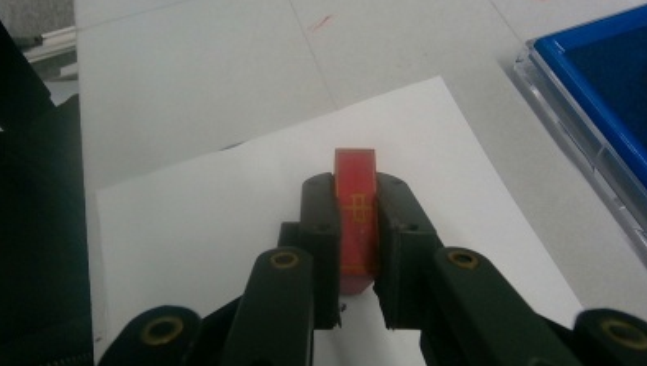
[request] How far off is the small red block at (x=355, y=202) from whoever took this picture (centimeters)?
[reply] 9.5 centimeters
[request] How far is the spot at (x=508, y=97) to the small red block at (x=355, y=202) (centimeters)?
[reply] 9.9 centimeters
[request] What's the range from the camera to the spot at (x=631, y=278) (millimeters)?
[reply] 120 millimeters
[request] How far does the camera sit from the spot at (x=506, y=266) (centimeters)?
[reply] 12.3 centimeters
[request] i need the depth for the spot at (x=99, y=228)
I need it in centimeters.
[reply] 13.3 centimeters
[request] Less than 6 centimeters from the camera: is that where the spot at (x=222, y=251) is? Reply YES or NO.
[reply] NO
